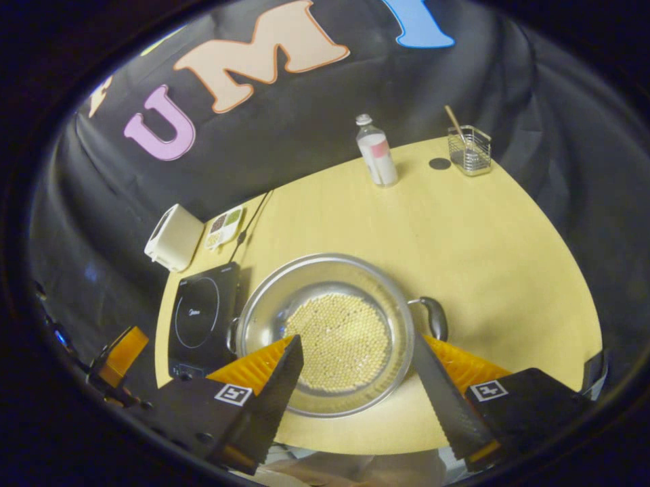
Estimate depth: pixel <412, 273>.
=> 327 millimeters.
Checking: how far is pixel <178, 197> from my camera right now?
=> 633 millimeters.
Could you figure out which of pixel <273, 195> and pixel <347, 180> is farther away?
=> Pixel <273, 195>.
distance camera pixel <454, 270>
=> 294 millimeters.
